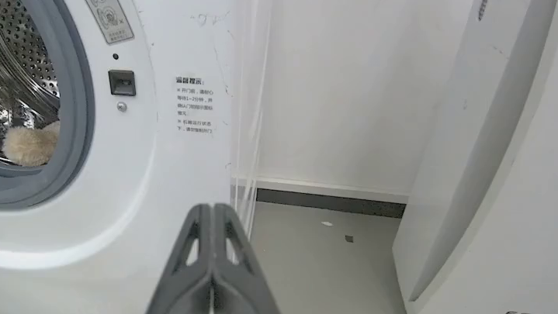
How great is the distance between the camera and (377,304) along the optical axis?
749mm

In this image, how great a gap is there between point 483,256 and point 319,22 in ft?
1.573

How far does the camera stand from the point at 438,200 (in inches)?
24.90

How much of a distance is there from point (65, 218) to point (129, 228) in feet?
0.314

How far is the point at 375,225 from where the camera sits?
3.131 ft

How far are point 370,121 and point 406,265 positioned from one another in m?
0.301

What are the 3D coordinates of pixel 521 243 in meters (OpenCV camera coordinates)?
(0.311, 0.115, 0.550)

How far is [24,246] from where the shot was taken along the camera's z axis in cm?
42.7

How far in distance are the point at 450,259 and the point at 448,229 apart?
4.4 cm

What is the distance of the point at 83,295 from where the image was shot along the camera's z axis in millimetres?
437

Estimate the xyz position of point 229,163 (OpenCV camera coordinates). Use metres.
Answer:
(-0.043, 0.005, 0.330)

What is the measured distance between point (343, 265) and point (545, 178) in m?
0.423

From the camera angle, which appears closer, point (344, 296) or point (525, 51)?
point (525, 51)

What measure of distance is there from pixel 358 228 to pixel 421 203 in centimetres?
25.7

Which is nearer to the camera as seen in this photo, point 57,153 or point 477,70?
point 57,153

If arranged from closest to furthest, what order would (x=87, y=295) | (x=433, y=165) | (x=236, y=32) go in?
(x=236, y=32)
(x=87, y=295)
(x=433, y=165)

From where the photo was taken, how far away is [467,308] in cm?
63.7

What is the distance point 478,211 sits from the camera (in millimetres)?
548

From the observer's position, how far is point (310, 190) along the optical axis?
37.71 inches

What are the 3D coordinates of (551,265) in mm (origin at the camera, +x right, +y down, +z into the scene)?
(361, 147, 567)

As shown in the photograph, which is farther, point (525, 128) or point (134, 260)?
point (525, 128)

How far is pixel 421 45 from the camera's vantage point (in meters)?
0.772

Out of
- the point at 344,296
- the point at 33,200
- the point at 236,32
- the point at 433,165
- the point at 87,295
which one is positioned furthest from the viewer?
the point at 344,296
